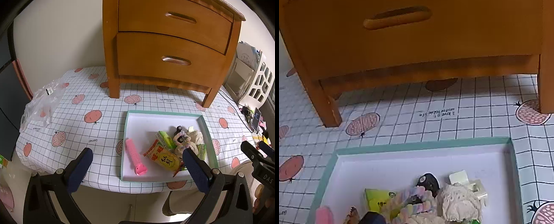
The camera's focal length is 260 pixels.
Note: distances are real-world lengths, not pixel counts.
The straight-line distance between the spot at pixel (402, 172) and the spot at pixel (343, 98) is 31 cm.
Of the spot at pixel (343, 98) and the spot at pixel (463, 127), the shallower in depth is the spot at pixel (463, 127).
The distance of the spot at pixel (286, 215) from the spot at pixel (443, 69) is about 37 cm.
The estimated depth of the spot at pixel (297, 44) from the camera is 42 cm.
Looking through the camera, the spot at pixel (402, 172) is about 41 cm away.
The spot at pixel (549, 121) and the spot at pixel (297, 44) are 46 cm apart.
